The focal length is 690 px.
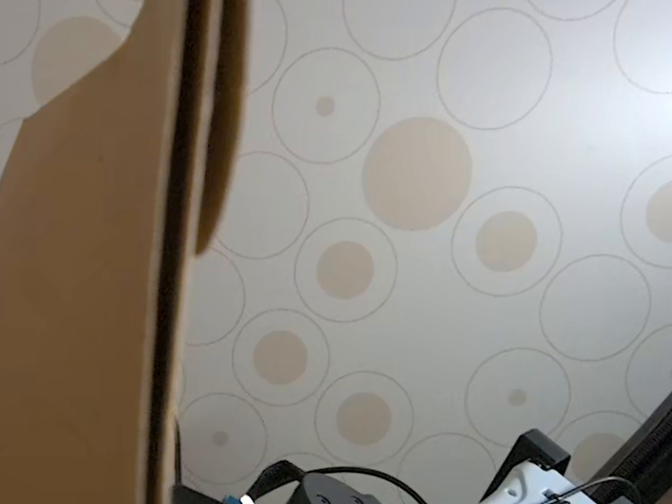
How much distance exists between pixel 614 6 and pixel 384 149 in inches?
9.17

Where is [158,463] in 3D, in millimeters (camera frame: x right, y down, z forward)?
(-18, 20, 68)

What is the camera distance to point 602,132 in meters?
0.788

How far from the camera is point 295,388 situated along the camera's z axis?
77.7 centimetres

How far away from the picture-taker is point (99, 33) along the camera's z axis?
0.692 metres

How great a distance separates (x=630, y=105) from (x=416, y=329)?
27.7cm

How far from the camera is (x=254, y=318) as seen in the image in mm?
759

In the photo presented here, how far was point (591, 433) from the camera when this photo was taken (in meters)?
0.832

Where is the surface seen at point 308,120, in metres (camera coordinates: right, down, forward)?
(-0.034, -0.124, 0.741)

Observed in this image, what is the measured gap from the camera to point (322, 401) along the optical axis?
0.783m

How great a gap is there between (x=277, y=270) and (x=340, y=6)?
0.824 ft

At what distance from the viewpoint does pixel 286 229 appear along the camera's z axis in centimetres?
75.1

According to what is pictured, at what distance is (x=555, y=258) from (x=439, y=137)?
0.166 m

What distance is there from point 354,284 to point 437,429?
0.177 meters

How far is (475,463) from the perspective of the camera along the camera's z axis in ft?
2.687

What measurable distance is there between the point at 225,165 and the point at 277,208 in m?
0.665

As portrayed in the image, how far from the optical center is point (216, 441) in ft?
2.531

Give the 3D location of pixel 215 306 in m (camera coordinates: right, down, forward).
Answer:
(-0.132, 0.056, 0.750)
